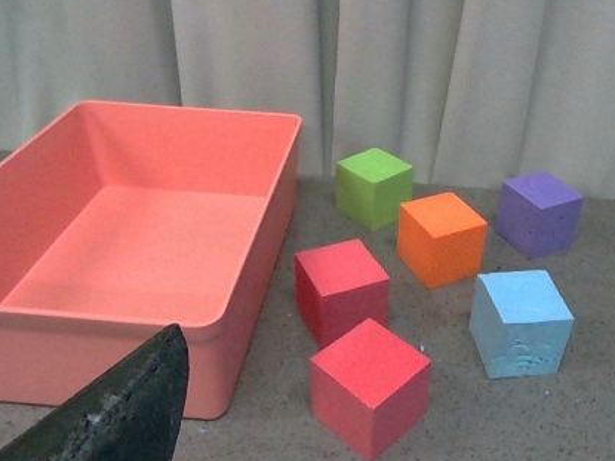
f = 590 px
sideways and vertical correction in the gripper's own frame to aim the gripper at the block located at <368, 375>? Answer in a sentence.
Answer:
The alignment correction needed for the block located at <368, 375> in gripper coordinates is 1.5 centimeters to the left and 20.4 centimeters down.
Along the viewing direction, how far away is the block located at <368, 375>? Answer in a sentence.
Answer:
I'd estimate 38.8 centimeters.
